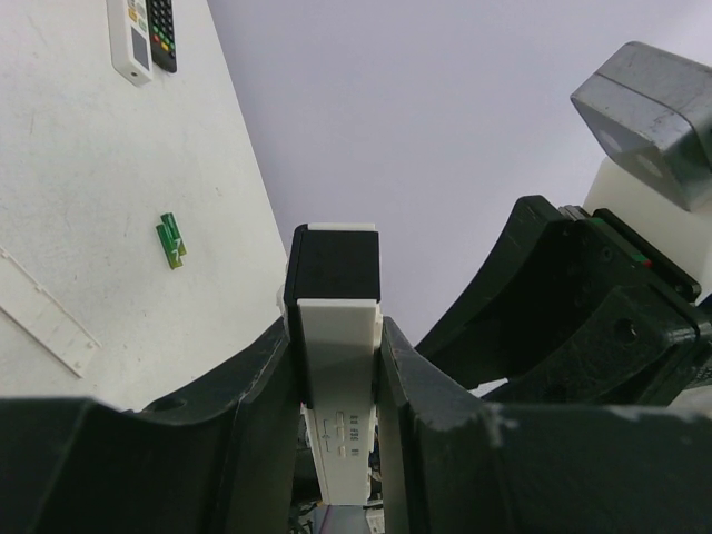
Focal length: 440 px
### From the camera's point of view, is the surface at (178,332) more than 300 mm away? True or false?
True.

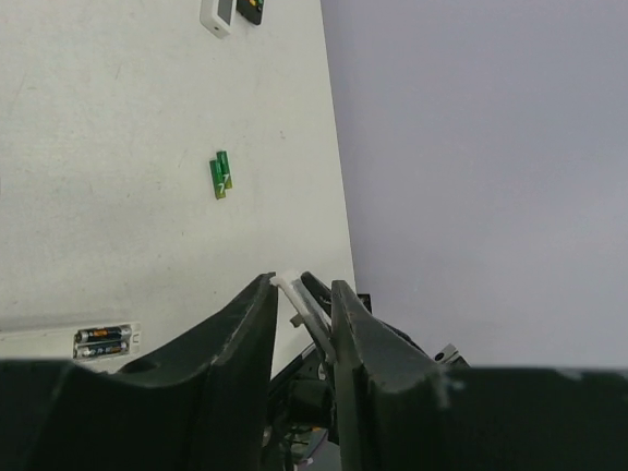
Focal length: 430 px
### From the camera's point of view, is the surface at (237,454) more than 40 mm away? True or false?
True.

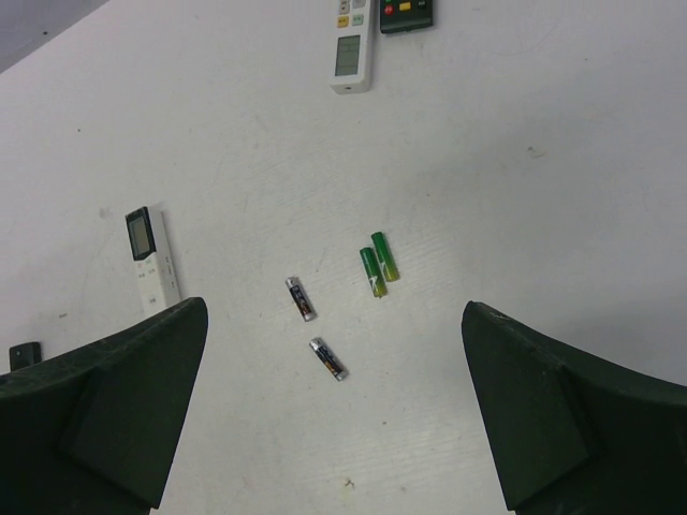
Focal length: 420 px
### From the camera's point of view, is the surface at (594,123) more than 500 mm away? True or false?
False.

